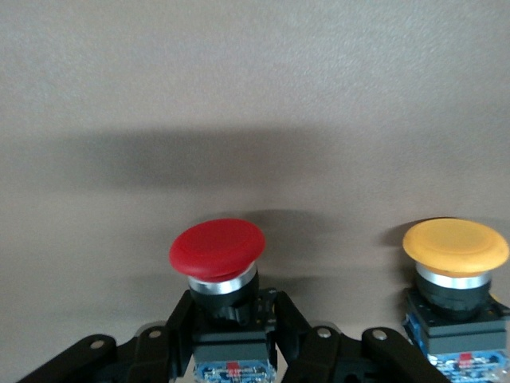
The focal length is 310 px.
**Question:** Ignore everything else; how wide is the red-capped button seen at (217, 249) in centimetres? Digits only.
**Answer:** 3.6

